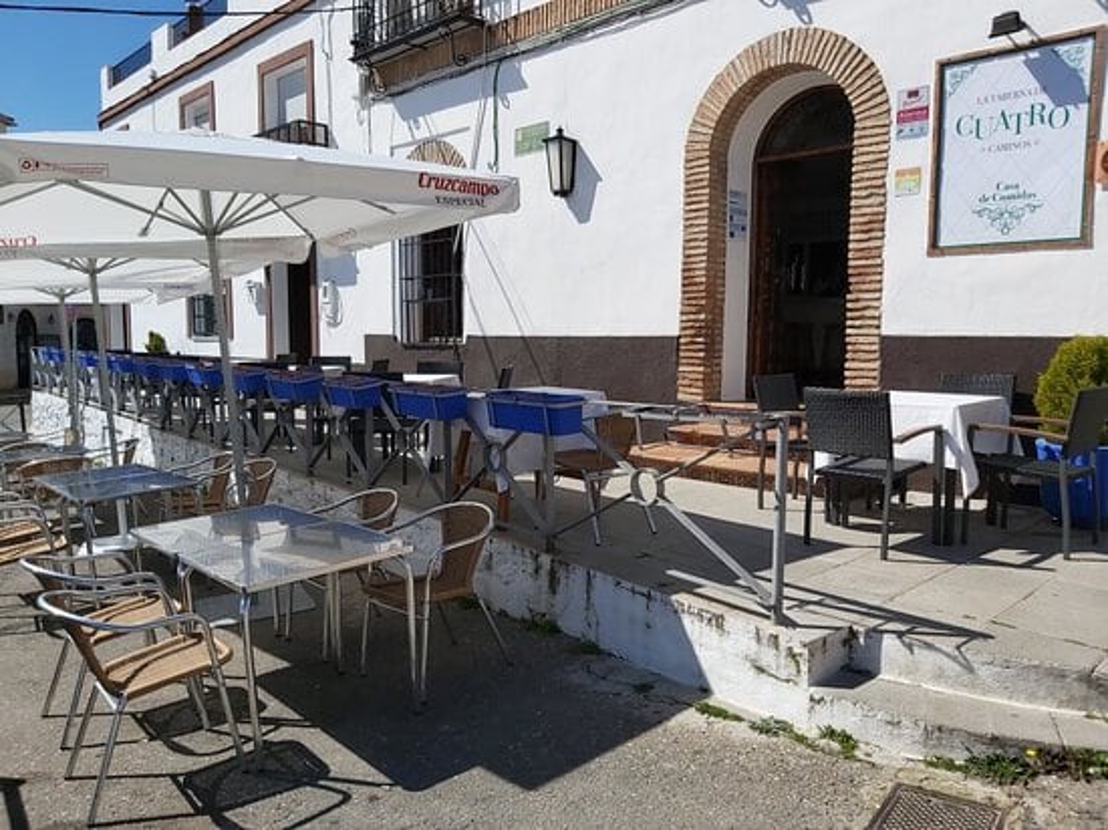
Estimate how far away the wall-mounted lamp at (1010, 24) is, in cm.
555.5
